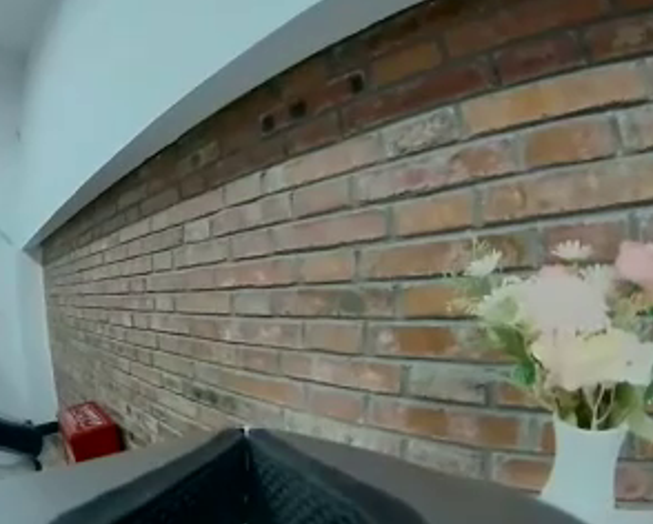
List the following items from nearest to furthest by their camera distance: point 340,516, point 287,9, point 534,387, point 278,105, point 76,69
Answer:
point 340,516 < point 534,387 < point 287,9 < point 278,105 < point 76,69

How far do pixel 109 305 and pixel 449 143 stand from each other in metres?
1.187

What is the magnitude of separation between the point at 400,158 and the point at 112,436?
1.342m

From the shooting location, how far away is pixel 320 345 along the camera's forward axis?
55.7 centimetres

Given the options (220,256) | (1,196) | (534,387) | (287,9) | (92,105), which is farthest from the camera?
(1,196)

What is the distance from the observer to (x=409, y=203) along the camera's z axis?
1.546 ft

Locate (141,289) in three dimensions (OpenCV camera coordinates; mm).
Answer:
(-556, 88, 907)

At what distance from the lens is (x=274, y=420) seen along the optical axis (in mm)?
617

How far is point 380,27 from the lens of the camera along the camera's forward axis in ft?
1.535

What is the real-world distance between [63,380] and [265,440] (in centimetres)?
224.5

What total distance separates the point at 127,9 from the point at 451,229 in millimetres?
962

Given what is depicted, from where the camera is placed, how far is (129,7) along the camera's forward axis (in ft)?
2.174

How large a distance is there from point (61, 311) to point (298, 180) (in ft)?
5.825

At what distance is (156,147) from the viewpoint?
72.5 cm

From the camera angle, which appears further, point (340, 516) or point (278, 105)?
point (278, 105)

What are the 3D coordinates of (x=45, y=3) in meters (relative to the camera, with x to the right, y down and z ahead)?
(-1.797, -1.787, 1.395)

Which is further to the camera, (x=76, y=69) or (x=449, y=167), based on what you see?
(x=76, y=69)

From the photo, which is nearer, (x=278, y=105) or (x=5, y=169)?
(x=278, y=105)

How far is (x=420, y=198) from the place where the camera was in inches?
18.16

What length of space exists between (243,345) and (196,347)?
173 mm

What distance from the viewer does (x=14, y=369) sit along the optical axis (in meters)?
1.586

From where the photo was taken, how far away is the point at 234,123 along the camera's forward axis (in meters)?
0.657

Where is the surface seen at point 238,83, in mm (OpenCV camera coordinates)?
(-144, -316, 530)
